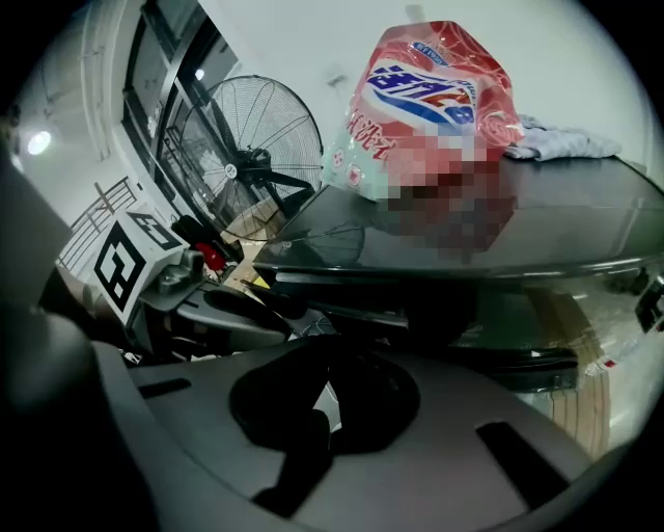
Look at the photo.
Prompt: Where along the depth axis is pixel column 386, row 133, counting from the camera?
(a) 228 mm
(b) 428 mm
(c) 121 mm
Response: c

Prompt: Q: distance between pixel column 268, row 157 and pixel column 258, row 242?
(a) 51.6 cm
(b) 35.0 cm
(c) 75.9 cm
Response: c

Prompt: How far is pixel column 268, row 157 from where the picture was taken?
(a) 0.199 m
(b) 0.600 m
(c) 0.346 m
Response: b

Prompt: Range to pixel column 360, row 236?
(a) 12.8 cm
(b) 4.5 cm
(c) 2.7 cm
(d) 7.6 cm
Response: a

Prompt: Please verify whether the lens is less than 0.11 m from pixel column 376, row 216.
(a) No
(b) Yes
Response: a

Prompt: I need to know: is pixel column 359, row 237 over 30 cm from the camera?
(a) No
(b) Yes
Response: a

